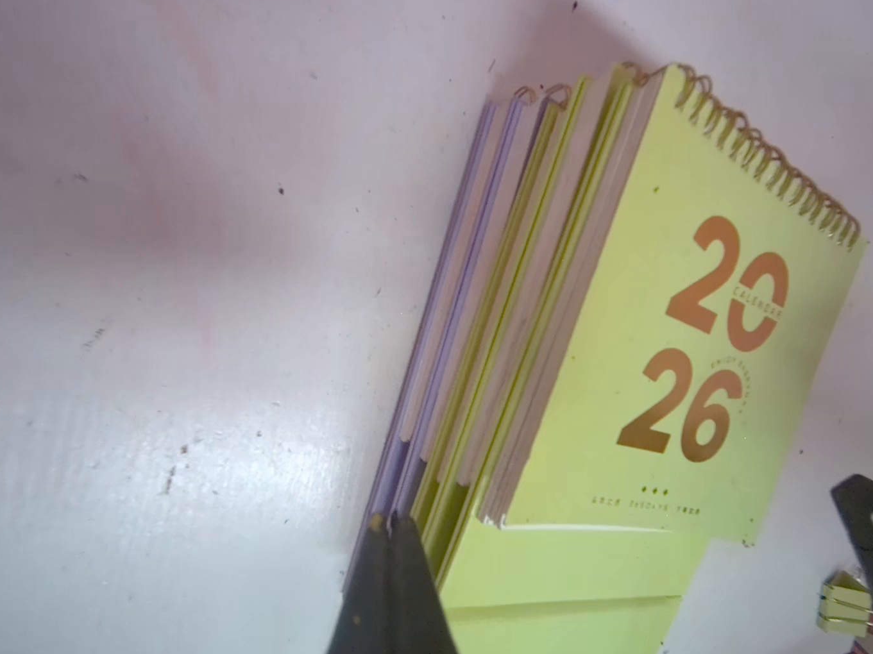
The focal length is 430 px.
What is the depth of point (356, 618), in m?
0.067
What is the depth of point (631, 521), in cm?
16.0
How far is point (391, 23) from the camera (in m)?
0.155
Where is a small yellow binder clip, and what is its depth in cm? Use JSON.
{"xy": [843, 606], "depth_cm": 41.0}
